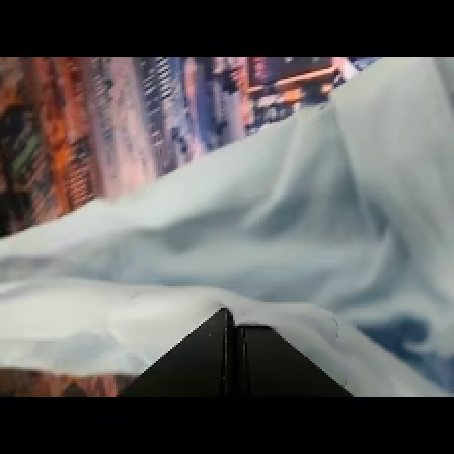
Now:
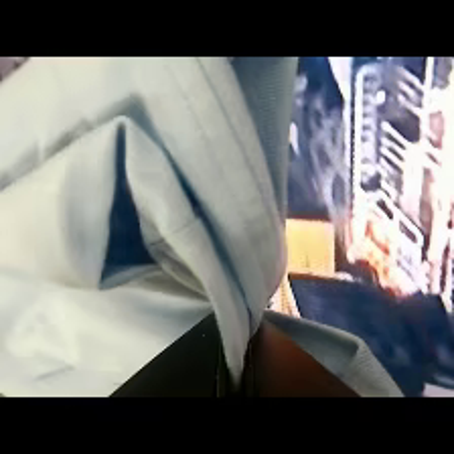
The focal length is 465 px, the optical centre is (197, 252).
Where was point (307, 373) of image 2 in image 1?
on the gripper
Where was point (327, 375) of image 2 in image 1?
on the gripper
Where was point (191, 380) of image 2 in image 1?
on the gripper
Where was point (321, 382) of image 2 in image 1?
on the gripper
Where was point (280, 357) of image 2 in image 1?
on the gripper
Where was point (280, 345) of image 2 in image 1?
on the gripper
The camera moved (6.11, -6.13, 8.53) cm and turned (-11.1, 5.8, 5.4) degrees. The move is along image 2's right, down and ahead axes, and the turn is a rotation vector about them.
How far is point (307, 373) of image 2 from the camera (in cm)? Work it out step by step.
Match in image 1: it moves with the camera, so can't triangulate
Estimated depth ≈ 11.1 cm
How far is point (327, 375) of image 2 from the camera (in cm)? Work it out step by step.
Match in image 1: it moves with the camera, so can't triangulate
Estimated depth ≈ 10.7 cm
